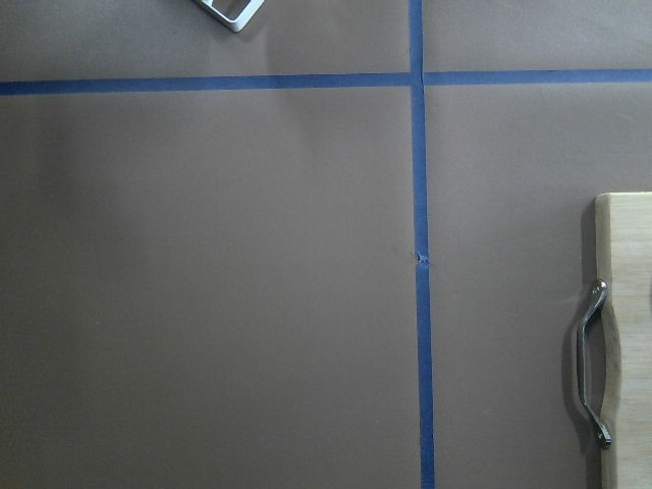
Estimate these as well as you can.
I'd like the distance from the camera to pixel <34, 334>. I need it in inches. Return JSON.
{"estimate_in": 13.5}

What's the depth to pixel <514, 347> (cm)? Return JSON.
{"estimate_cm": 34.4}

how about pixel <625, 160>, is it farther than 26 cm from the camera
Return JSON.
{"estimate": true}

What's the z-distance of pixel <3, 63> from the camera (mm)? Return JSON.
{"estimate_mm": 350}

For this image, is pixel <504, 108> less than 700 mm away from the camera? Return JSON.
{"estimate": true}

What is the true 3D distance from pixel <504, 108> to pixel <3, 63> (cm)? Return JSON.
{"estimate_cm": 37.3}

